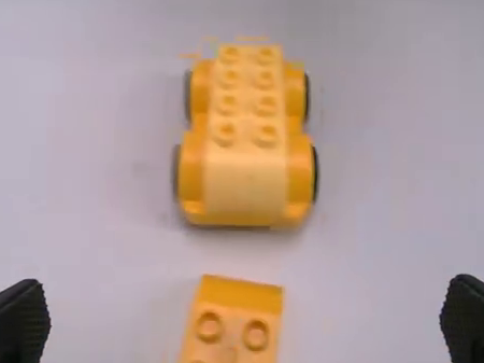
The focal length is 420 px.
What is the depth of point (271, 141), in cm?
16.4
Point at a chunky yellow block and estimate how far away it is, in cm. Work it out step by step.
Position in the image: (233, 322)
Edge pixels: (185, 338), (276, 347)
Size in the image = sqrt((276 - 185)^2 + (347 - 338)^2) = 91 px
Real size: about 3.0 cm
Distance = focal length * real size / size in the image = 420 * 3.0 / 91 = 13.8 cm
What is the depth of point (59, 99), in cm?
23.5
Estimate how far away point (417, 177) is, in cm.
20.4
